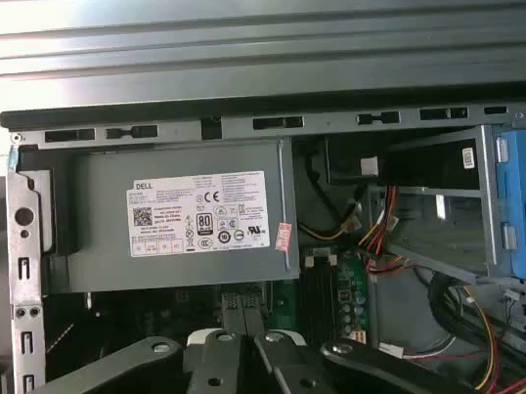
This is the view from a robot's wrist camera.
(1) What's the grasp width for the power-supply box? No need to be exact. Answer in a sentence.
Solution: Width-wise, the power-supply box comes in at 8 centimetres.
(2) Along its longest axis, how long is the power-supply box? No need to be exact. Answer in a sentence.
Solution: Tip to tip, the power-supply box measures about 12 centimetres.
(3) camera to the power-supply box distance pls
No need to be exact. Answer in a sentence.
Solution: The photo places the power-supply box at a depth of 21 centimetres.
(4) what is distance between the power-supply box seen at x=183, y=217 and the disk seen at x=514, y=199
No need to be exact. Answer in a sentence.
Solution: The real-world distance between the power-supply box and the disk is approximately 18 centimetres.
